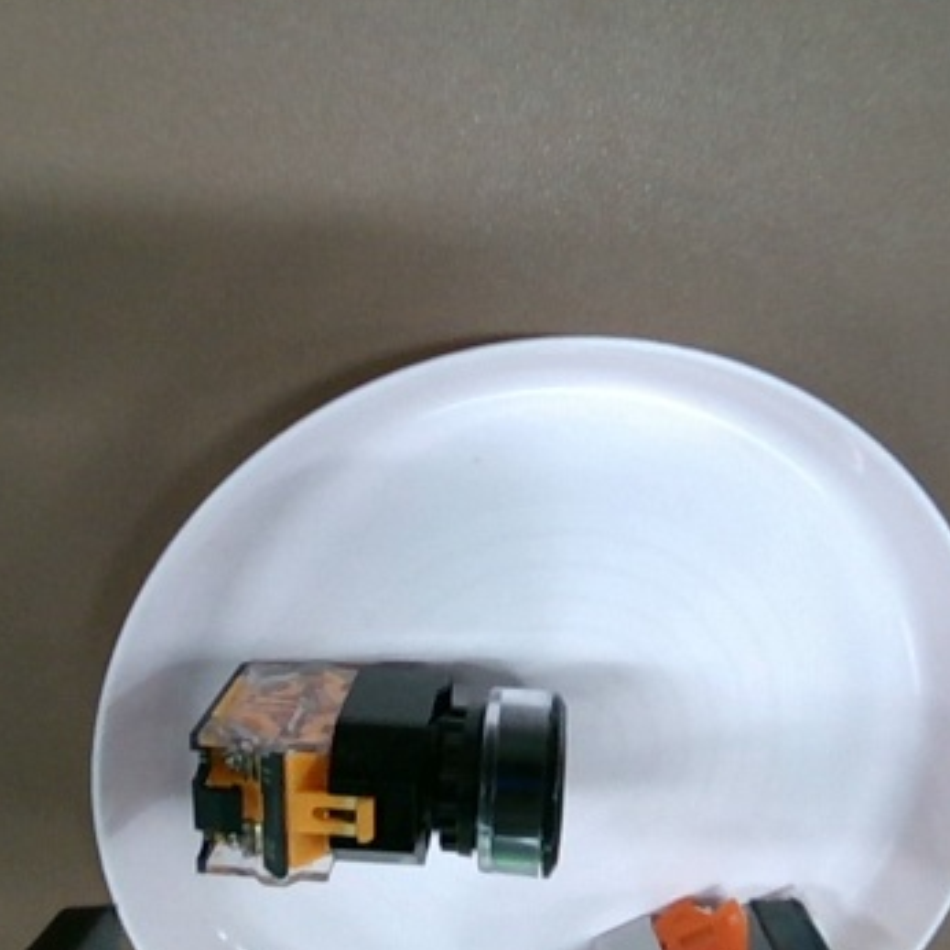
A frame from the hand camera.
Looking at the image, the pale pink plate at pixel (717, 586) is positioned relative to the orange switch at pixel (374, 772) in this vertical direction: up.
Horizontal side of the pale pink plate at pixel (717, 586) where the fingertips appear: left
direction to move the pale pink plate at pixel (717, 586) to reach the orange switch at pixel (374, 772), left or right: left
